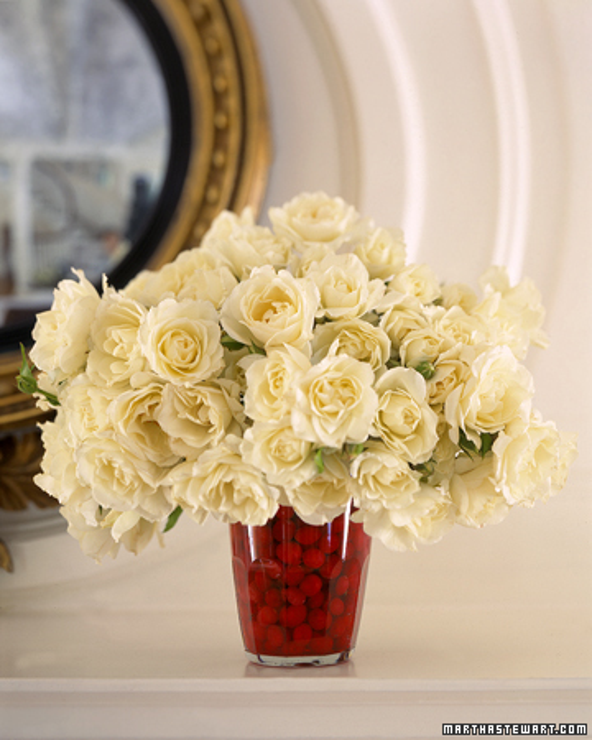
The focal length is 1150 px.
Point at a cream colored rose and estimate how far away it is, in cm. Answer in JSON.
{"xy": [64, 329], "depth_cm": 71.5}
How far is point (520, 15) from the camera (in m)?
0.993
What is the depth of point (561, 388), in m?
0.993
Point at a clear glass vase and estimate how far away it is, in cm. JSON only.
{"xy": [300, 587], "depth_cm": 74.7}
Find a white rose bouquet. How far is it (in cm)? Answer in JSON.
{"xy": [291, 390], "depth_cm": 65.8}
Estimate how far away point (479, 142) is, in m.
1.003
